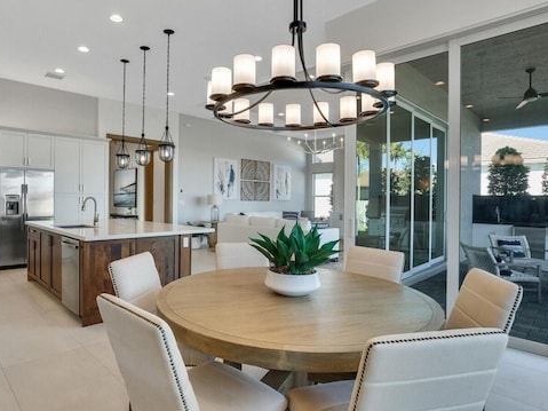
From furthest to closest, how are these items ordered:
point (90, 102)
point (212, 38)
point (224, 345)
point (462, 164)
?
point (90, 102) > point (212, 38) > point (462, 164) > point (224, 345)

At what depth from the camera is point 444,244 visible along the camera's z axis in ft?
11.3

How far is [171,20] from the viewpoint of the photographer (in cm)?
381

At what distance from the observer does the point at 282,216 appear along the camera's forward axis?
10.4m

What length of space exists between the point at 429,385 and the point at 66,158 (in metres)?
6.66

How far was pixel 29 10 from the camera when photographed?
3494mm

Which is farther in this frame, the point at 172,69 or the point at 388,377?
the point at 172,69

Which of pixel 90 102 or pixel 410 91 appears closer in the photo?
pixel 410 91

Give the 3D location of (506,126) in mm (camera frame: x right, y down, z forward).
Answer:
(1915, -661, 3105)

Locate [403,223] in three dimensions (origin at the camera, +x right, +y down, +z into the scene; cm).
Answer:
(133, 19, 382)

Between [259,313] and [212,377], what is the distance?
342 millimetres

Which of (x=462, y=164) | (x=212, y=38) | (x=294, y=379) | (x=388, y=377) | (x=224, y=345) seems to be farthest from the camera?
(x=212, y=38)

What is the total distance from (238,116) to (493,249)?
2460mm

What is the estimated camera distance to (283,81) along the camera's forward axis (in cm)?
183

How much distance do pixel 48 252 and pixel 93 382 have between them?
2.36 m

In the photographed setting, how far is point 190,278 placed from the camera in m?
2.03

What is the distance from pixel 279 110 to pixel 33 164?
488 cm

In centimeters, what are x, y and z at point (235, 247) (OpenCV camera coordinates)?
(-31, 32, 267)

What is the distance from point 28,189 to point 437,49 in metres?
6.01

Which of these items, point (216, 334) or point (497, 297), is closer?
point (216, 334)

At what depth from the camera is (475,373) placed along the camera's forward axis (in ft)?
3.35

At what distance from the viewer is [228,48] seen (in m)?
4.62

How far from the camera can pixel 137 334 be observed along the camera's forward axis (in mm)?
1000
